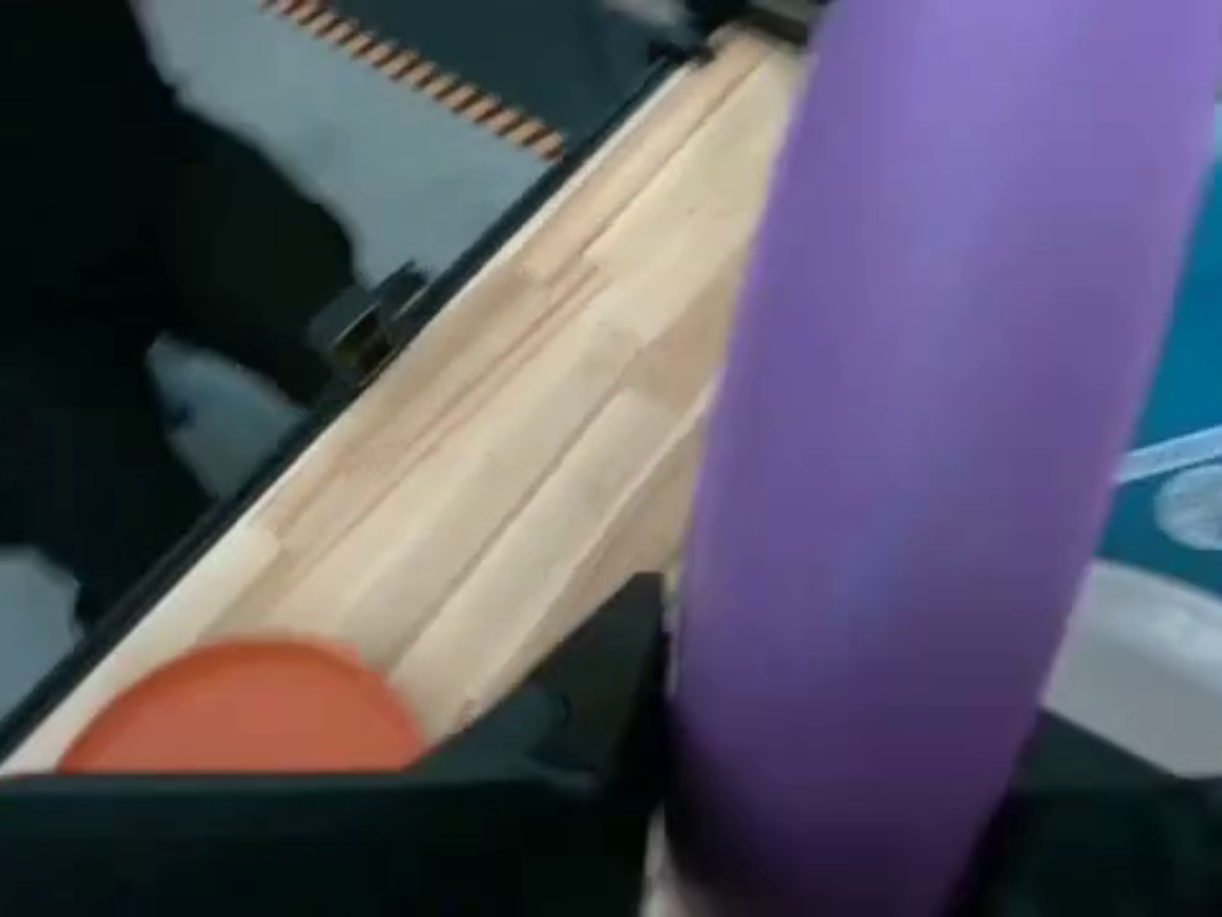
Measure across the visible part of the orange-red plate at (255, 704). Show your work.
True size ≈ 15.6 cm
Edges: (108, 706), (406, 706)
Apparent size = 406 − 108 = 298 px
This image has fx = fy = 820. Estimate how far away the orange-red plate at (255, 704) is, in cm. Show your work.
Distance = focal length × true size / apparent size = 820 × 15.6 / 298 = 42.9 cm
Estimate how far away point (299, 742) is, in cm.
42.4
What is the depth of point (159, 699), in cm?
43.5
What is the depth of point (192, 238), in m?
0.79
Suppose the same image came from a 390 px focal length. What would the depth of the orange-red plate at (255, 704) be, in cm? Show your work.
Distance = focal length × true size / apparent size = 390 × 15.6 / 298 = 20.4 cm
